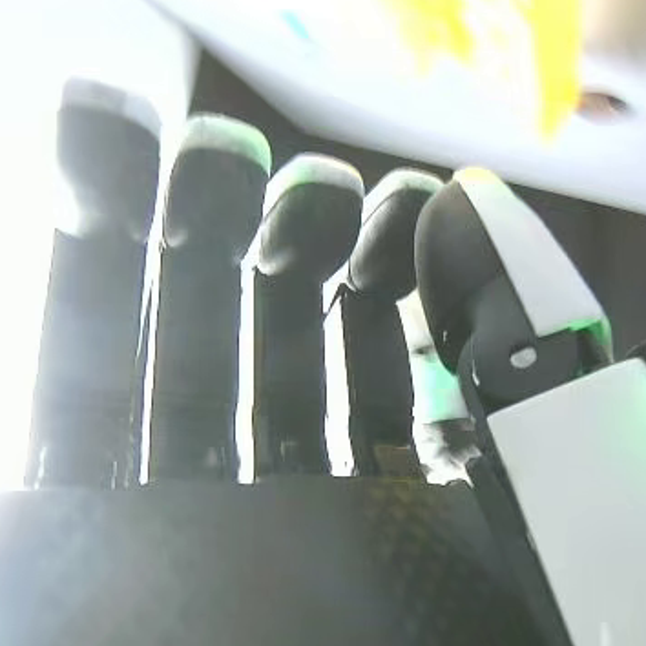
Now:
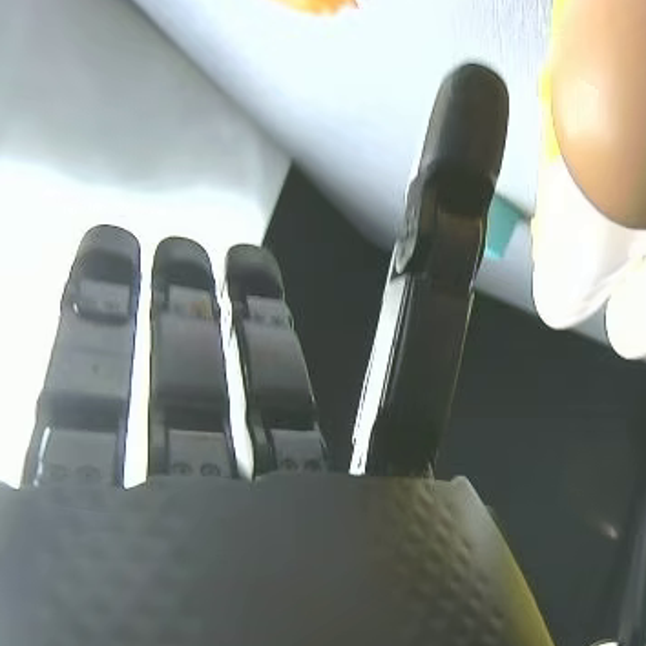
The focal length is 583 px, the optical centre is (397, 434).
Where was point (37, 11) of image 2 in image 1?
out of view
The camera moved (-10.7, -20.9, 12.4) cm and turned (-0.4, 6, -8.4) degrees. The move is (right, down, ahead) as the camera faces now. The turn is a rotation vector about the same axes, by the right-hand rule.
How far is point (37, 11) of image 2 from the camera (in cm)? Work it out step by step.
Same point in image 1: out of view, so can't triangulate
Depth ≈ 25.7 cm
